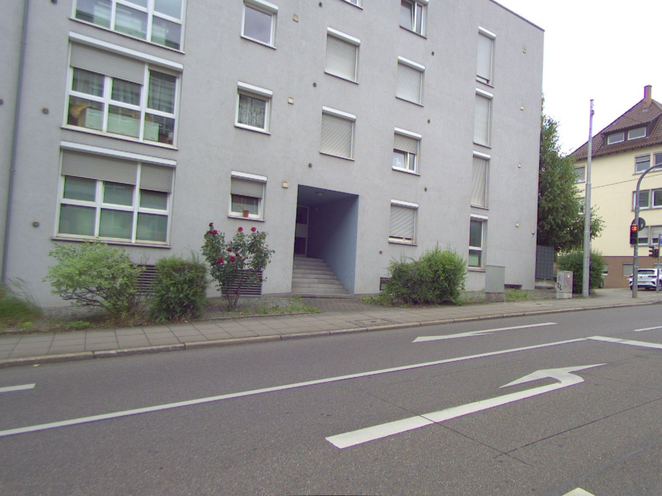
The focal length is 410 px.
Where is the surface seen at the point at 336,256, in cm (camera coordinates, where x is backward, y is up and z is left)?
(-1592, -31, -20)

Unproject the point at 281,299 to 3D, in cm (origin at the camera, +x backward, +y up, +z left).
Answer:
(-1251, -152, 151)

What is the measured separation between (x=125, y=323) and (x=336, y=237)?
8.86 m

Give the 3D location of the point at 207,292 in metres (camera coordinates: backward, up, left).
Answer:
(-12.24, -1.28, 3.69)

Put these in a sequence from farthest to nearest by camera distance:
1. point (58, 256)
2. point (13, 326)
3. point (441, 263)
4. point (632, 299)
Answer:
point (632, 299) → point (441, 263) → point (58, 256) → point (13, 326)

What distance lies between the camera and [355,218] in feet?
49.2

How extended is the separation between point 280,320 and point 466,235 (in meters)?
11.2

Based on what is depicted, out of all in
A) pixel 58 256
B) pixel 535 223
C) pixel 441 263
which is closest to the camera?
pixel 58 256

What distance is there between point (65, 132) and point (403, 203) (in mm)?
11285

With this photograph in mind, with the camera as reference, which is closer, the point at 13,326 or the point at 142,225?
the point at 13,326

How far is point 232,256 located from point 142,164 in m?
3.71

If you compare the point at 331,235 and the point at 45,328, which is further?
the point at 331,235

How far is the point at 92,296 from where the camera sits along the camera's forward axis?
1079cm

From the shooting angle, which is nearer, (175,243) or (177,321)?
(177,321)

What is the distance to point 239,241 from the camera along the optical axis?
10549 mm

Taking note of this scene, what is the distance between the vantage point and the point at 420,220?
16.5 metres

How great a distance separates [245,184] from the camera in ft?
42.8

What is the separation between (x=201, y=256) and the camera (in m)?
11.9

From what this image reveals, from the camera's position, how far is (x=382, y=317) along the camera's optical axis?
1027cm

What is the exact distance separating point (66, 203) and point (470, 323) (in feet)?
35.1

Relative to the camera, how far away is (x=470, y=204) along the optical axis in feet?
59.2

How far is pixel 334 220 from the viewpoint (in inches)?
640

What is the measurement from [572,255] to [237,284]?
15.5 m
